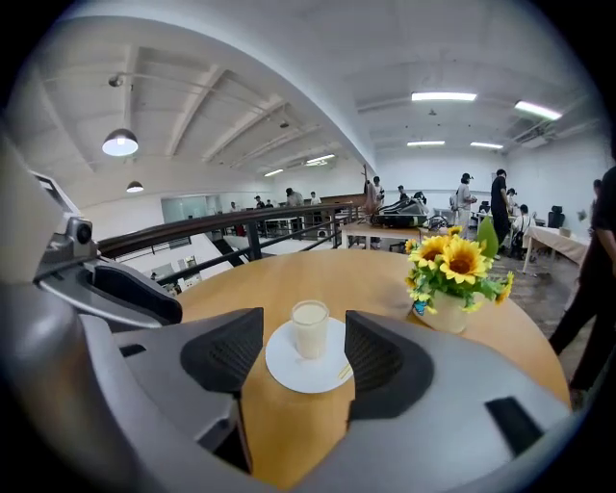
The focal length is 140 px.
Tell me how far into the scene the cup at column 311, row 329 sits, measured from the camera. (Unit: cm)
Roughly 17.3 centimeters from the viewpoint.
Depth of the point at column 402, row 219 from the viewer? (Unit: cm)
Somewhere near 105.0 centimeters.
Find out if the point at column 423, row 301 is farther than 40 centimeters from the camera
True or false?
false
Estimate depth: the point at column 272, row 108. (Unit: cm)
Somewhere near 271.3 centimeters.
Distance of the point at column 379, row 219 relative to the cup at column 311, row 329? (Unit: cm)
About 126.2 centimeters, straight-line.
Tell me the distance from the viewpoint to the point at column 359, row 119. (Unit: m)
About 2.992 meters from the camera.
